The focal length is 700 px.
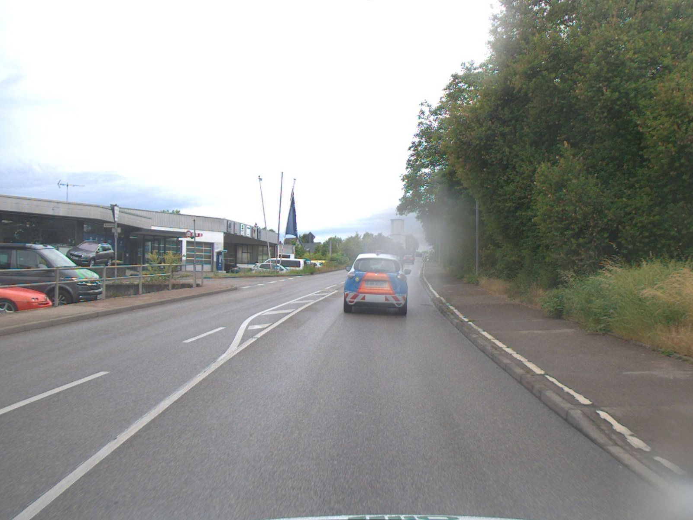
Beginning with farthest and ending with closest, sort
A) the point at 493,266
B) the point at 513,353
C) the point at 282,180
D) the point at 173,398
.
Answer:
1. the point at 282,180
2. the point at 493,266
3. the point at 513,353
4. the point at 173,398

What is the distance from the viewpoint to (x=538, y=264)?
69.0 ft

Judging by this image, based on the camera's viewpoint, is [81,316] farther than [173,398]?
Yes

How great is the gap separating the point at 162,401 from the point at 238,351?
3669 millimetres

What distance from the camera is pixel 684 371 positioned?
853cm

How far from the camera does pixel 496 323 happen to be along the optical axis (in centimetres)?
1498

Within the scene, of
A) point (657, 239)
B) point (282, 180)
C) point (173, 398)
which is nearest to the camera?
point (173, 398)

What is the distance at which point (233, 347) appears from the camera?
36.9ft

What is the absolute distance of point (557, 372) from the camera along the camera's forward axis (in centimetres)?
885

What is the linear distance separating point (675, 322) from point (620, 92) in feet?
28.6

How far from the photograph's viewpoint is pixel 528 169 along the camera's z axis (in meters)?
20.5

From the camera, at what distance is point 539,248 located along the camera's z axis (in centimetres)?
2135

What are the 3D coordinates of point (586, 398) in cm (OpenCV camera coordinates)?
(250, 138, 723)

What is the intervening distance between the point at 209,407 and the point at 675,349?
6856 millimetres

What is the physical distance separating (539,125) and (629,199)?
173 inches

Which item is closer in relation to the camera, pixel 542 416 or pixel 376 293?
pixel 542 416

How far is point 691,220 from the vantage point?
1646cm

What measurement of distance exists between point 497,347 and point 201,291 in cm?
1514

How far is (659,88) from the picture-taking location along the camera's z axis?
641 inches

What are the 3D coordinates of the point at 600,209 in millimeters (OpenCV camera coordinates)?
(6483, -1235, 17707)

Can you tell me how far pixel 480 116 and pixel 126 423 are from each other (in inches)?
716

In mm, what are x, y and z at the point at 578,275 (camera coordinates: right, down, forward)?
(6064, 394, 18135)

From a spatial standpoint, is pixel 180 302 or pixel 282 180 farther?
pixel 282 180
